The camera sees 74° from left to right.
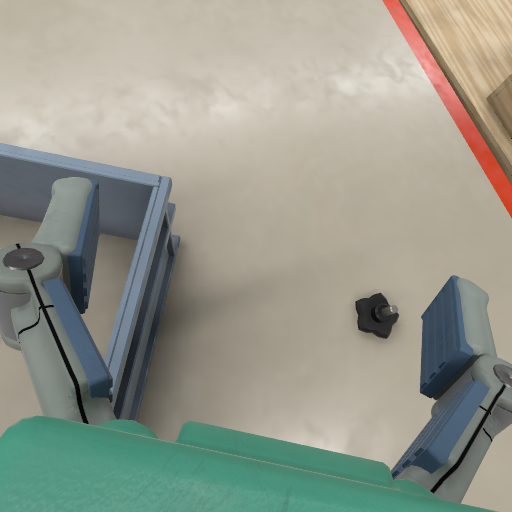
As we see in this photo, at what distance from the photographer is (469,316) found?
10.4cm

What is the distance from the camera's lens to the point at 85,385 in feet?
0.197

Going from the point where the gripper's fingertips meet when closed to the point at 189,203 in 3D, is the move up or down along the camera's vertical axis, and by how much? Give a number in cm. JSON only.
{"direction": "up", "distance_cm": 5.3}

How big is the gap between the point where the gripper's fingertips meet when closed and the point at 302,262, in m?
0.227

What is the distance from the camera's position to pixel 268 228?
14.04 inches

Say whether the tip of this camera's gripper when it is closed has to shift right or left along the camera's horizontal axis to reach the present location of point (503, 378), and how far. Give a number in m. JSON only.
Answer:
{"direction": "right", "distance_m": 0.055}

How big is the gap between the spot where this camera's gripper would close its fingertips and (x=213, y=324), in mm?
204

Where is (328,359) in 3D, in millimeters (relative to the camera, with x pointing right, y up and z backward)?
(68, -97, -321)

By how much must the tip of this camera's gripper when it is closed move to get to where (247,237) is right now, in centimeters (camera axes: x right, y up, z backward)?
(-1.5, 1.8, -22.3)

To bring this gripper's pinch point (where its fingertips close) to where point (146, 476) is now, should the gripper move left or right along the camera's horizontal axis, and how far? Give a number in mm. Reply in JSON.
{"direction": "left", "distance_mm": 19}

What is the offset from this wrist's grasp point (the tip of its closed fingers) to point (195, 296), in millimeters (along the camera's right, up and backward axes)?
(-63, -39, -195)

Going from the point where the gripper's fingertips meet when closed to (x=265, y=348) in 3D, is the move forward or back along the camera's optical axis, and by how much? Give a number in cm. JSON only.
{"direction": "forward", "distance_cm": 18.9}

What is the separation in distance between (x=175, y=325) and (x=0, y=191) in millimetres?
177

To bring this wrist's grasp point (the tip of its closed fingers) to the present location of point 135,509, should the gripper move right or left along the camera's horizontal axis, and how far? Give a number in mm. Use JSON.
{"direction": "left", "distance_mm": 19}

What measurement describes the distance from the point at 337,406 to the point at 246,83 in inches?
14.67

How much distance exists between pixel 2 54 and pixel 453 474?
0.518 meters

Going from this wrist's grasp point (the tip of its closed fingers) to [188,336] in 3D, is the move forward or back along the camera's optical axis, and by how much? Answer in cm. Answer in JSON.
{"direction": "forward", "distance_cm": 18.2}

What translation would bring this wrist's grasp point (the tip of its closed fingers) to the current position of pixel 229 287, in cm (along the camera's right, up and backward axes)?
(-3.2, -3.1, -20.3)

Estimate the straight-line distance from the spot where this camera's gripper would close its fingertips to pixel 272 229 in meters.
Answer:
0.232

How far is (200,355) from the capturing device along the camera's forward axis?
30.5 centimetres
